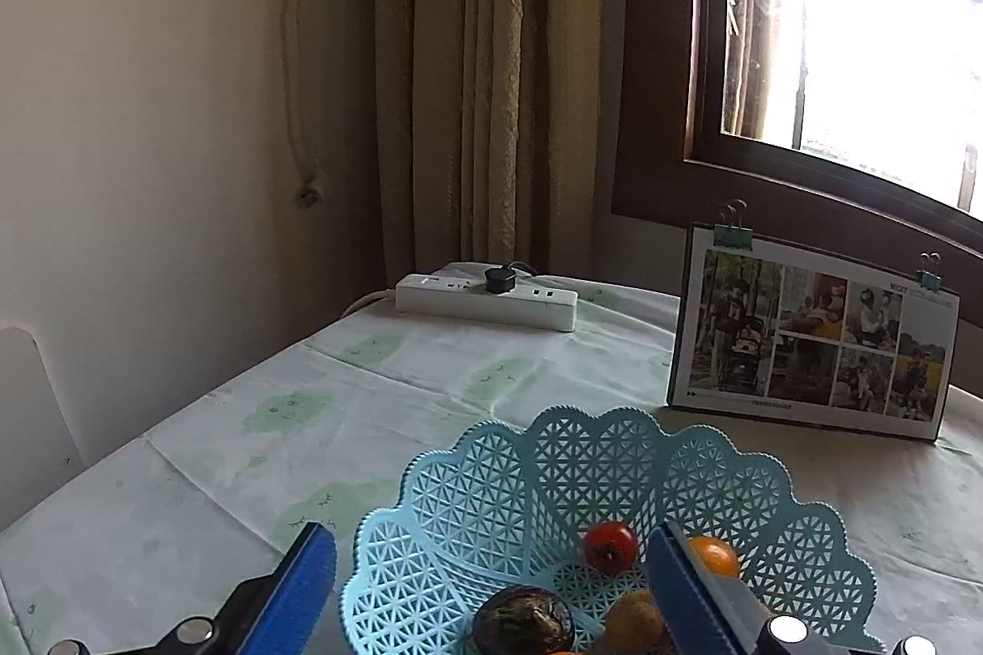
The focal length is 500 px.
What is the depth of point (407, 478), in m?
0.209
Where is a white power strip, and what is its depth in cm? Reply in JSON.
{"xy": [530, 303], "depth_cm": 47.6}
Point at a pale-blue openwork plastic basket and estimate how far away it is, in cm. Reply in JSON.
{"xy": [494, 512], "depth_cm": 23.9}
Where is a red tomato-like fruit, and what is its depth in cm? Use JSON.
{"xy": [611, 544], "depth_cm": 21.9}
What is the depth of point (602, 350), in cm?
44.9
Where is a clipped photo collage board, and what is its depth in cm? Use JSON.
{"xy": [786, 333], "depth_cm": 33.7}
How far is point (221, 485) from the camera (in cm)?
27.4
